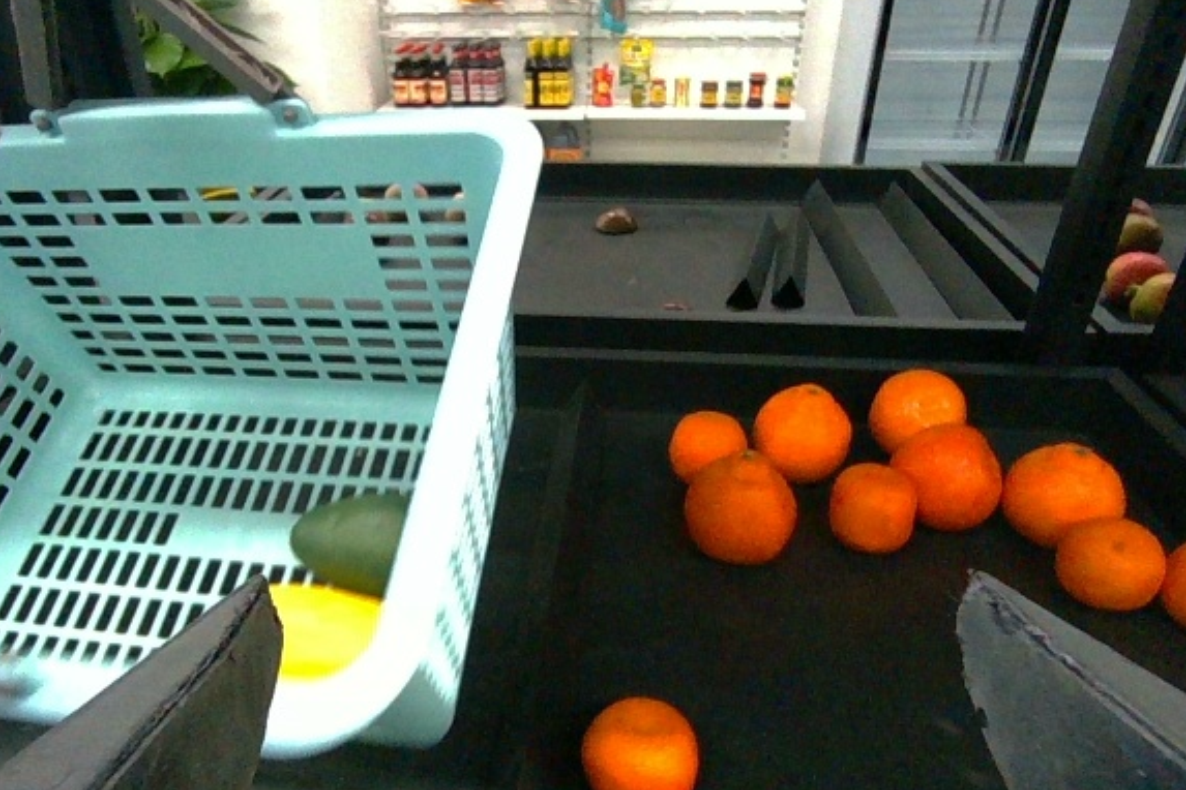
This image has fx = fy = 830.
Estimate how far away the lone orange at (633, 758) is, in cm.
53.5
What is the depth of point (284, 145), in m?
0.389
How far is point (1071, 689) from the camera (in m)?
0.080
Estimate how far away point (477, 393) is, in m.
0.294
